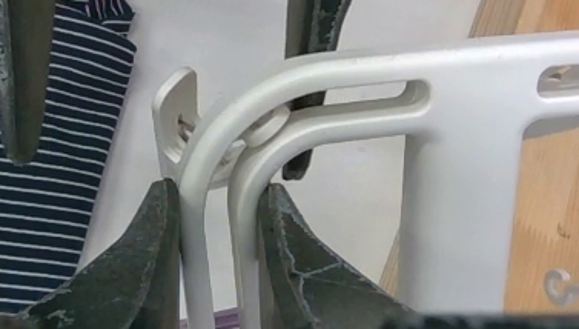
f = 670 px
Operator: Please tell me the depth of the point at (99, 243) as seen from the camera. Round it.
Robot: Close to 0.33 m.
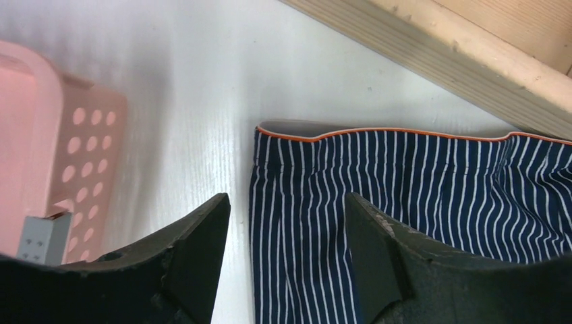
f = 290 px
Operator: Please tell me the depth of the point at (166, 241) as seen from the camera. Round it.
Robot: Close to 0.09 m.
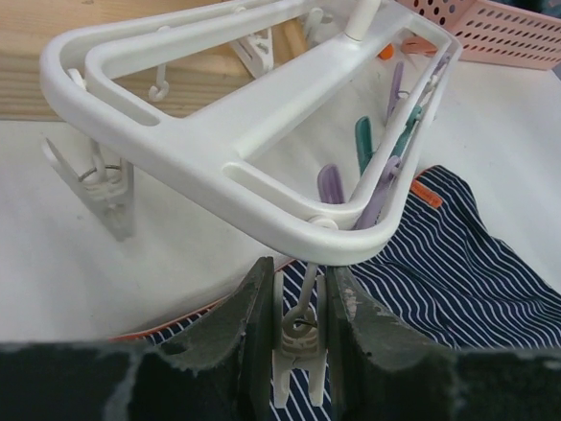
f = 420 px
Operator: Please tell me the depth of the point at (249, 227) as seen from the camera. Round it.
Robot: Close to 0.12 m.
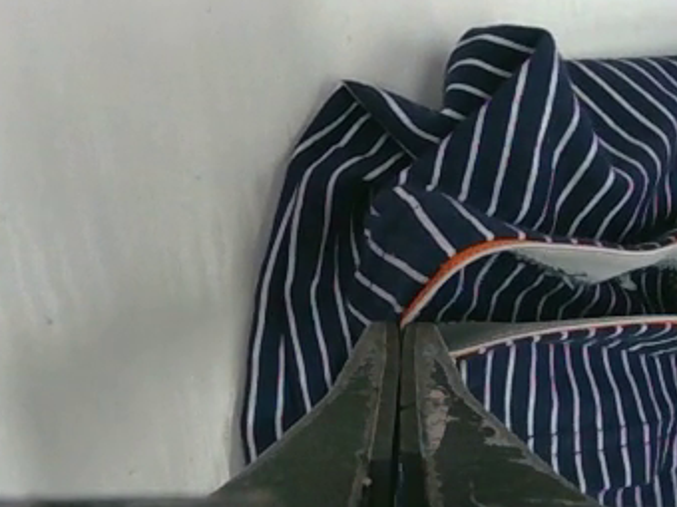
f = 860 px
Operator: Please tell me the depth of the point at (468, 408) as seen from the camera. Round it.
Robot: Close to 0.10 m.
